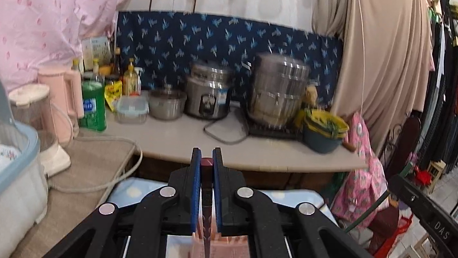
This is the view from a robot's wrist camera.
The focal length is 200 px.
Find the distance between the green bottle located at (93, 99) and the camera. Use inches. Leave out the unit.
25.6
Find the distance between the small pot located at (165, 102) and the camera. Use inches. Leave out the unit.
34.9
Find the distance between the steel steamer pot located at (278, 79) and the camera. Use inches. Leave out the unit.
31.7
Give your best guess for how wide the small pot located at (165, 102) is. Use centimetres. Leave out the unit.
17.1
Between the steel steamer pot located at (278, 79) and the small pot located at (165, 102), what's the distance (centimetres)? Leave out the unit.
50.8
